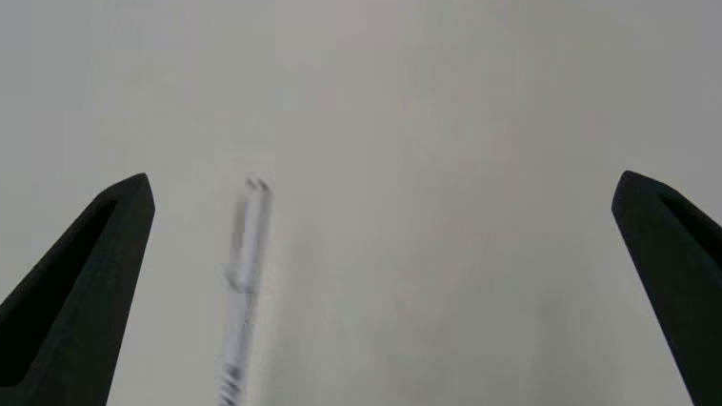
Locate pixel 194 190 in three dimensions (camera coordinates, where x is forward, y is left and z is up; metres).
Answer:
(0.280, 0.076, 0.006)

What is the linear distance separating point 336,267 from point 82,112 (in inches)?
5.75

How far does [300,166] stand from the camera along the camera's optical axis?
28.3 centimetres

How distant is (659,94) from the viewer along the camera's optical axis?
293 millimetres

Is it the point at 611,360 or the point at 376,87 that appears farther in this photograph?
the point at 376,87

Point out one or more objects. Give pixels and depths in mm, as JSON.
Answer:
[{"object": "pen", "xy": [230, 353], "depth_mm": 255}]

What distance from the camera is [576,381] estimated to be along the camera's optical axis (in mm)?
249

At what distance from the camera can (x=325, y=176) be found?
28.1 centimetres

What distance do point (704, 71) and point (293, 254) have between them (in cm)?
21.3

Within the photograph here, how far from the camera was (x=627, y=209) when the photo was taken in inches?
4.58

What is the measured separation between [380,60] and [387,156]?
5.1cm

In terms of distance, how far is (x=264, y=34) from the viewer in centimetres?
30.7

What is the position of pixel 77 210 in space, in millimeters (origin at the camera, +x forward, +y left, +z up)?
(277, 130, -3)

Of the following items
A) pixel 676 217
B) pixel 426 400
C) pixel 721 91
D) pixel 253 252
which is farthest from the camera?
pixel 721 91

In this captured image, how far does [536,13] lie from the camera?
0.309m

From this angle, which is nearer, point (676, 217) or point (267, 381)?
point (676, 217)

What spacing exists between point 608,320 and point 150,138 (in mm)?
220

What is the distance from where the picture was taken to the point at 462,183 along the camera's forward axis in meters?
0.279
